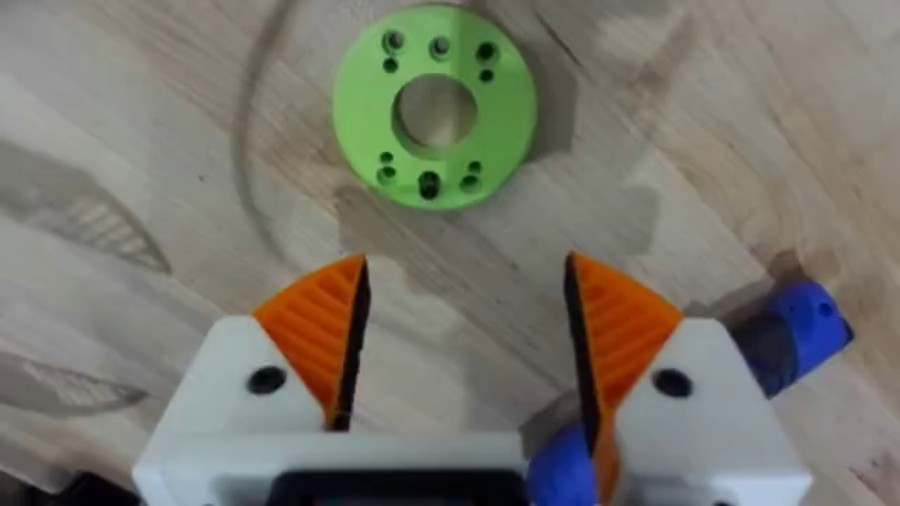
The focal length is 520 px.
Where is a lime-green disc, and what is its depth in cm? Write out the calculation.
Position in the image: (432, 40)
Edges: (333, 107), (536, 107)
Span in pixels = 536 − 333 = 203 px
True span ≈ 8.6 cm
Depth = focal length × true span ÷ span in pixels = 520 × 8.6 ÷ 203 = 22.0 cm
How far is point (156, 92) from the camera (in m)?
0.235
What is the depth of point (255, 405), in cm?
13.6
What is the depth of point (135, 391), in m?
0.320
